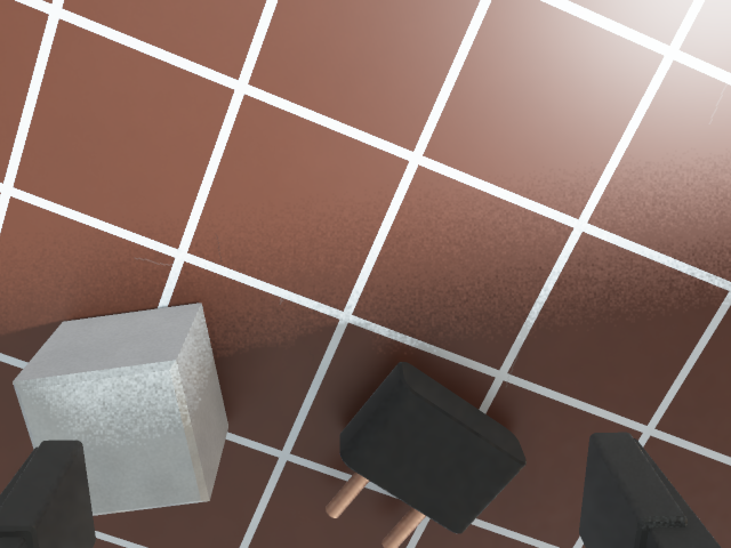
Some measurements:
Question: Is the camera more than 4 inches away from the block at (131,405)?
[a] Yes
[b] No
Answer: [a] Yes

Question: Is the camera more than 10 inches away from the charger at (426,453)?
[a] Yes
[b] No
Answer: [b] No

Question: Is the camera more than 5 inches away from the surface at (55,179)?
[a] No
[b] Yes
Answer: [b] Yes

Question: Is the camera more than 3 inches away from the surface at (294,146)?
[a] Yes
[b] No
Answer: [a] Yes

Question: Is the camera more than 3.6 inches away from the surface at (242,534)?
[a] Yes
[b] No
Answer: [a] Yes

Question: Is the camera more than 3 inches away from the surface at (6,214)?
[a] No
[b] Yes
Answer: [b] Yes

